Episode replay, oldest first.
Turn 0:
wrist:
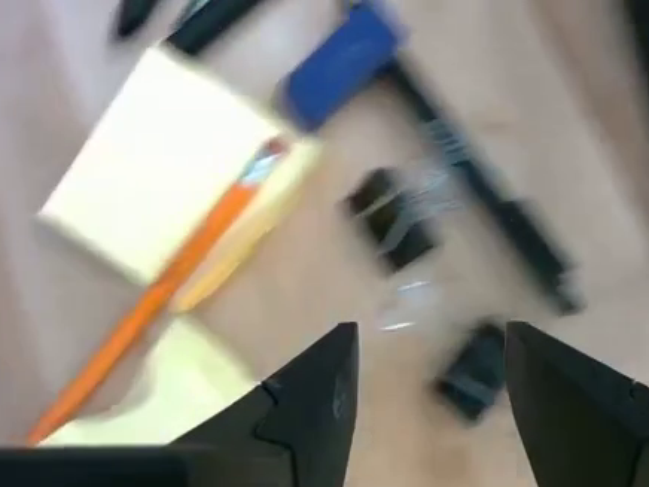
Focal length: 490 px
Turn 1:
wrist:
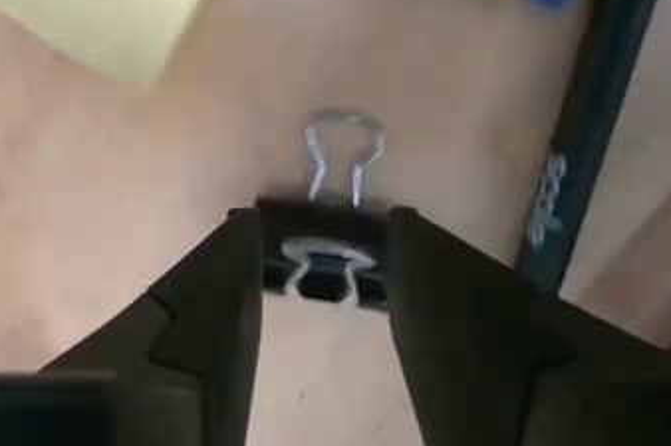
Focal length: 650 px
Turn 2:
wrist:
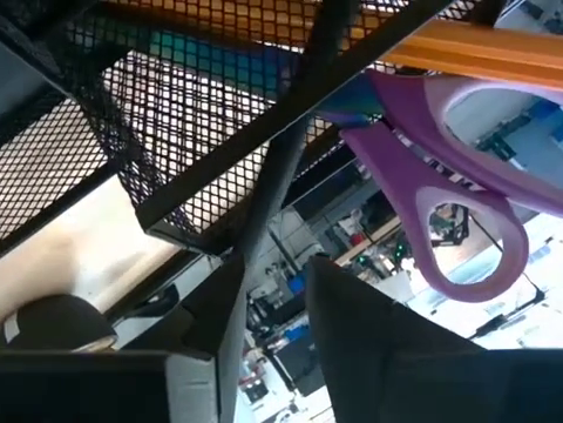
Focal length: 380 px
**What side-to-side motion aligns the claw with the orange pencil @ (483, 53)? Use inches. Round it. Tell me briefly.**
It comes to 2 in right.

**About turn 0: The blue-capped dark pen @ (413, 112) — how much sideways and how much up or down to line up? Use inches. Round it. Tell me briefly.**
Shift it 0 in left and 2 in up.

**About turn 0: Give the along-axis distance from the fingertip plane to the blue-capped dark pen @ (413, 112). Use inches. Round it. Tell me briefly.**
I'd say 3 in.

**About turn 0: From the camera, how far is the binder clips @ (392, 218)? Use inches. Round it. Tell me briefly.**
Close to 7 in.

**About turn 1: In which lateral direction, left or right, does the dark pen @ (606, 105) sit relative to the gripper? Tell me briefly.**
Right, judging by the image.

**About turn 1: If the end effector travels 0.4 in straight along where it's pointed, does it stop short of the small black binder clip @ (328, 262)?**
Yes.

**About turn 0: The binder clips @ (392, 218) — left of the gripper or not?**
Yes.

